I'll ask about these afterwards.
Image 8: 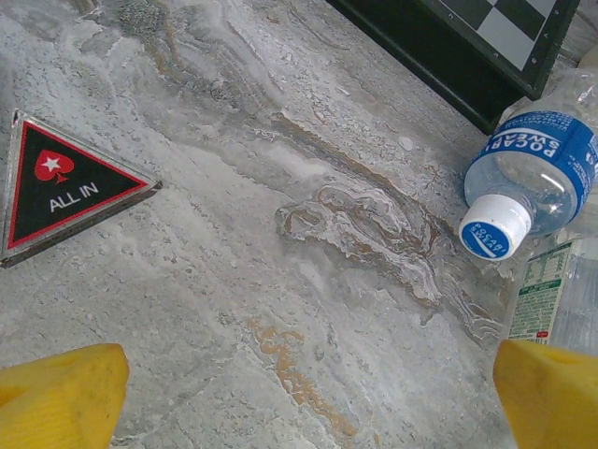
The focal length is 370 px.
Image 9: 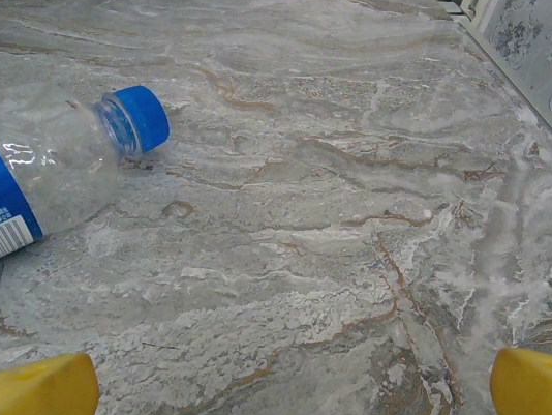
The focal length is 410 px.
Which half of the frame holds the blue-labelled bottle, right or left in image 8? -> Right
